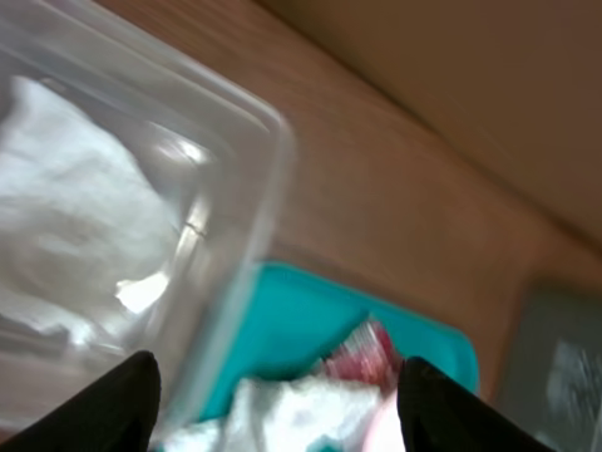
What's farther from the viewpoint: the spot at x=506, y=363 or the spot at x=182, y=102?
spot at x=506, y=363
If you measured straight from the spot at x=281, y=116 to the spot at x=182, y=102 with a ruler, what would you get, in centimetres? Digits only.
8.3
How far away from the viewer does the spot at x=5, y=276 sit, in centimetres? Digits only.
22.1
